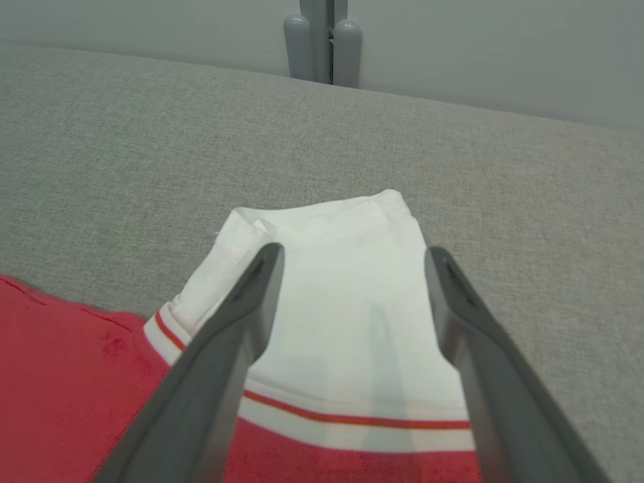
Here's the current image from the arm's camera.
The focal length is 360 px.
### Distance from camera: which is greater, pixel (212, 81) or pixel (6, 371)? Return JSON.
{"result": "pixel (212, 81)"}

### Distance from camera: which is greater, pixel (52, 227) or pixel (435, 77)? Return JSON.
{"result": "pixel (435, 77)"}

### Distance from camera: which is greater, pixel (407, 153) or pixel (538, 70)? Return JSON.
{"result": "pixel (538, 70)"}

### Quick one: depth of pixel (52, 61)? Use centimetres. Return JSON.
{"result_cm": 28.5}

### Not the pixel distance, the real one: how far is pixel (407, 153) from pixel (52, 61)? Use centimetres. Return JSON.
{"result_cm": 28.0}

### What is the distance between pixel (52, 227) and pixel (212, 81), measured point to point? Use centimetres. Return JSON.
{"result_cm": 14.2}

